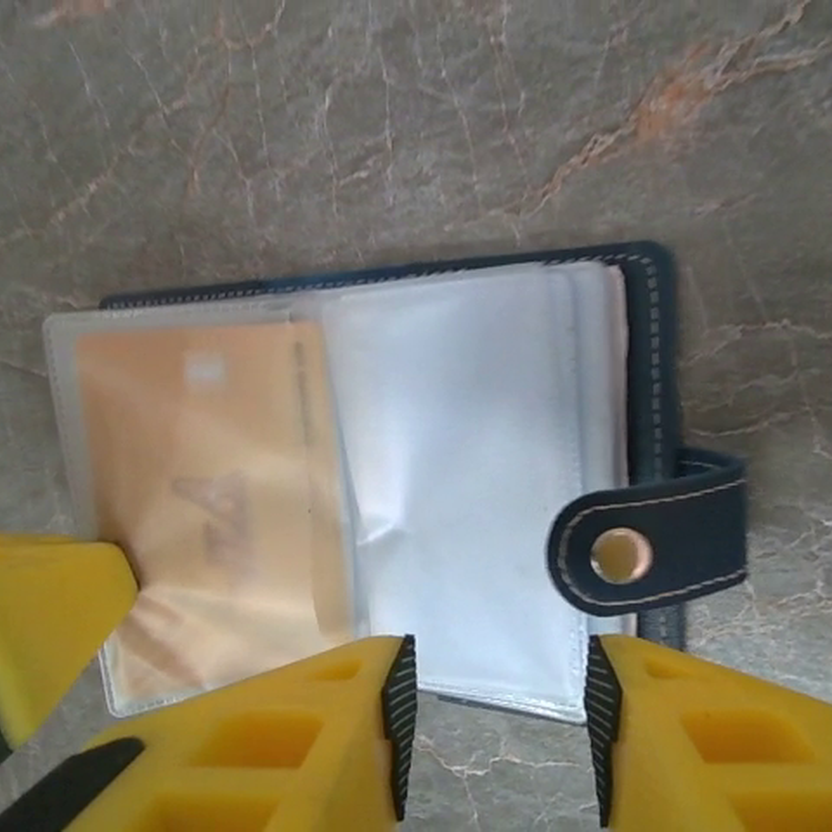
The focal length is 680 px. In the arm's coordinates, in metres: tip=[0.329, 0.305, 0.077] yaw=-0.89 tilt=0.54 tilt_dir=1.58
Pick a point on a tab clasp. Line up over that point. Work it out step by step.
Tab clasp: at (649, 546)
Spot straight below the gripper: (561, 601)
Error right in the picture ≈ 0.013 m
Error up in the picture ≈ 0.009 m
Picture right, in the arm's axes = (cos(yaw), sin(yaw)) = (cos(-0.89), sin(-0.89)) = (0.629, -0.777)
Picture up, in the arm's axes = (-sin(yaw), cos(yaw)) = (0.777, 0.629)
Move = error right · picture right + error up · picture up = 0.013 · (0.629, -0.777) + 0.009 · (0.777, 0.629) = (0.015, -0.004) m
Target = tip + move = (0.329, 0.305) + (0.015, -0.004) = (0.344, 0.301) m
Length of the move = √(0.015² + (-0.004)²) = 0.016 m
Lined up to begin with (within 0.02 m)? 0.016 < 0.02, so yes
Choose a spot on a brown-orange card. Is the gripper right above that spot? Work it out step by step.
Brown-orange card: at (217, 503)
Spot straight below the gripper: (561, 601)
Error right in the picture ≈ -0.091 m
Error up in the picture ≈ 0.004 m
Picture right, in the arm's axes = (cos(yaw), sin(yaw)) = (cos(-0.89), sin(-0.89)) = (0.629, -0.777)
Picture up, in the arm's axes = (-sin(yaw), cos(yaw)) = (0.777, 0.629)
Move = error right · picture right + error up · picture up = -0.091 · (0.629, -0.777) + 0.004 · (0.777, 0.629) = (-0.054, 0.073) m
Target = tip + move = (0.329, 0.305) + (-0.054, 0.073) = (0.275, 0.378) m
Length of the move = √((-0.054)² + 0.073²) = 0.091 m
Lined up (within 0.02 m)? 0.091 ≥ 0.02, so no
